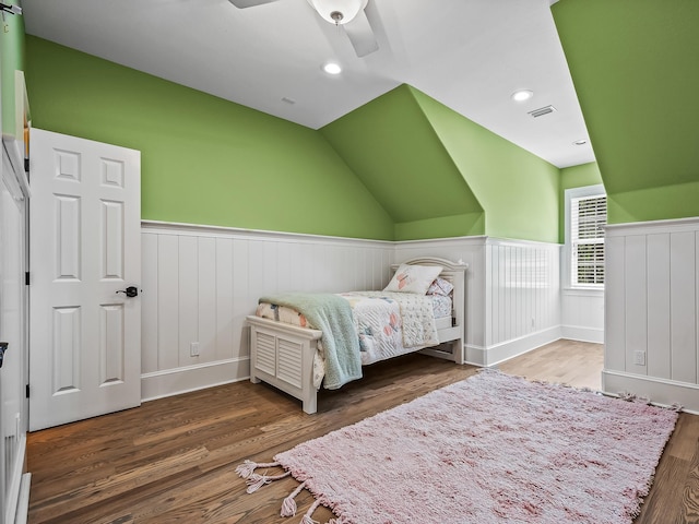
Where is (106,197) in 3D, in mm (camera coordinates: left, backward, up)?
(1687, -2502, 451)

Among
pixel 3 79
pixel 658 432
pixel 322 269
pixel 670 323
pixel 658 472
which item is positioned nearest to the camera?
pixel 3 79

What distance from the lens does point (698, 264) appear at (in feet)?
8.33

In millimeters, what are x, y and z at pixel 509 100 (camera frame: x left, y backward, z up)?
(-1441, -3246, 1451)

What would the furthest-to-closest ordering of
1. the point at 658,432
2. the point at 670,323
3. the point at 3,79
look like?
the point at 670,323 > the point at 658,432 > the point at 3,79

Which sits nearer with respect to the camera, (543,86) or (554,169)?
(543,86)

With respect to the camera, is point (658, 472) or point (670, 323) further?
point (670, 323)

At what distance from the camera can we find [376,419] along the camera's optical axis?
238cm

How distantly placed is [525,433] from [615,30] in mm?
2446

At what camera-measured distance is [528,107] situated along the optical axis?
3354 mm

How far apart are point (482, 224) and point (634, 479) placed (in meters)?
2.58

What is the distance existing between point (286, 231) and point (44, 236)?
6.17 feet

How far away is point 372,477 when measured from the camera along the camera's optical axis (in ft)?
5.68

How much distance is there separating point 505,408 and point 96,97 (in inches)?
146

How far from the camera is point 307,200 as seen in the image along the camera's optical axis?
386 centimetres

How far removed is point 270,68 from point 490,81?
1.76 m

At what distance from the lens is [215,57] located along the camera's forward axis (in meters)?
2.63

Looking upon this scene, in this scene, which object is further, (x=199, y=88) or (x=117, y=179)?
(x=199, y=88)

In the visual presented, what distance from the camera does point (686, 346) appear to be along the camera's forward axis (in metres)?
2.59

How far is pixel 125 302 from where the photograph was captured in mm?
2574

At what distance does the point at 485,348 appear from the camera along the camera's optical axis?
3.72m

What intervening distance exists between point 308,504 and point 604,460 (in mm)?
1538

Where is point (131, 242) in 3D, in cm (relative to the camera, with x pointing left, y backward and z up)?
(157, -260, 14)
